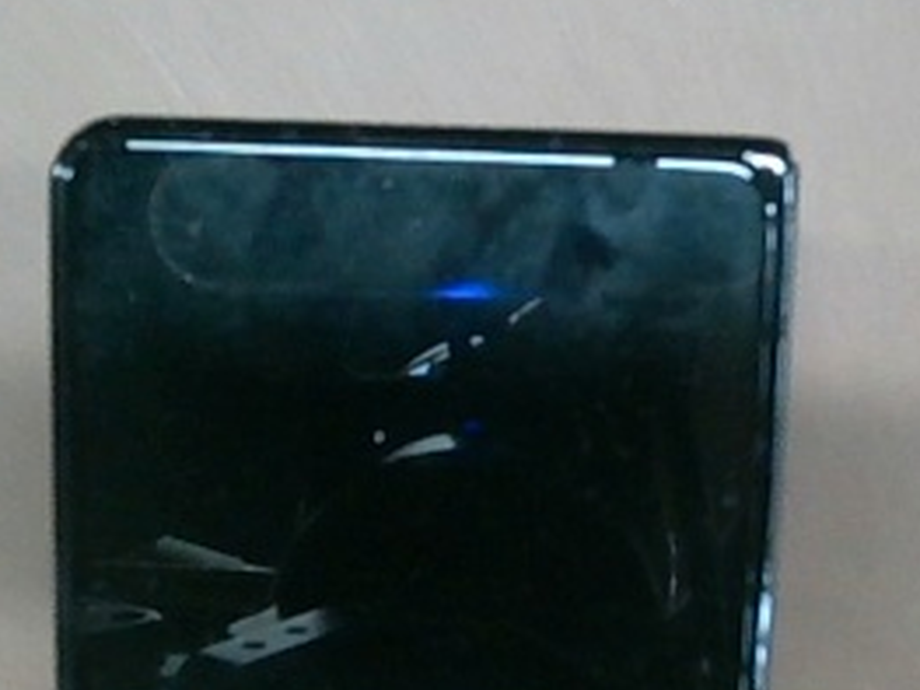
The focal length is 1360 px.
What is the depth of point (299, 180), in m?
0.127
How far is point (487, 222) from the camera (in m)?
0.126
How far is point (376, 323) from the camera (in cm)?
12.8
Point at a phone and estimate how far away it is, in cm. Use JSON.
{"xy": [418, 401], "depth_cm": 12.9}
